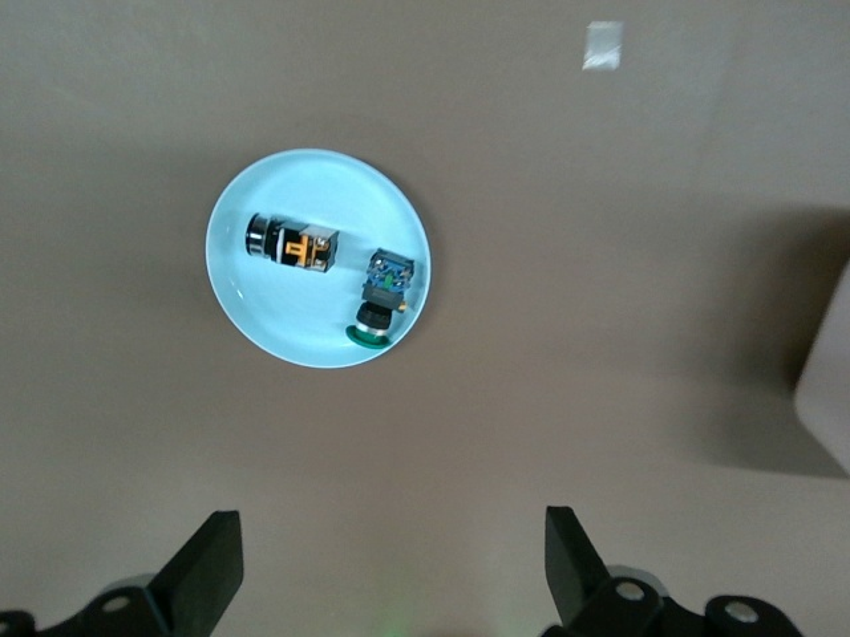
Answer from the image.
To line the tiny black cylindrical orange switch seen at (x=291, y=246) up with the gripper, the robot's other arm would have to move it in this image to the right.
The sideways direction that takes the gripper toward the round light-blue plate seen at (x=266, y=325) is left.
